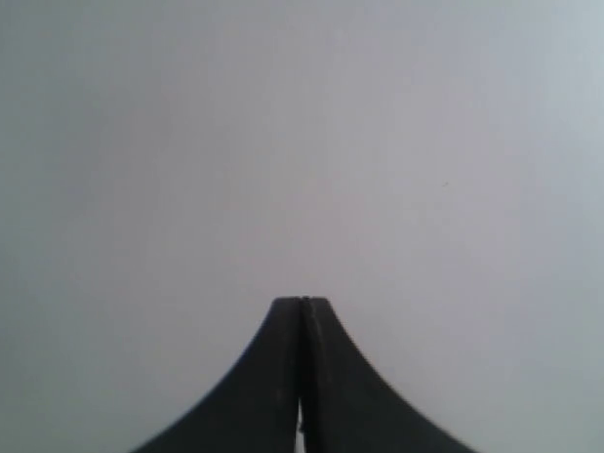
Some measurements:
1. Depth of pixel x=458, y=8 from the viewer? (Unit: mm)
506 mm
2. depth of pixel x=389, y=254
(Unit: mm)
514 mm
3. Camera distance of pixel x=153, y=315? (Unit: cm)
51.9 cm
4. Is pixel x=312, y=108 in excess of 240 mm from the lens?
yes
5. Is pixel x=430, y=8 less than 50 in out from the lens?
yes
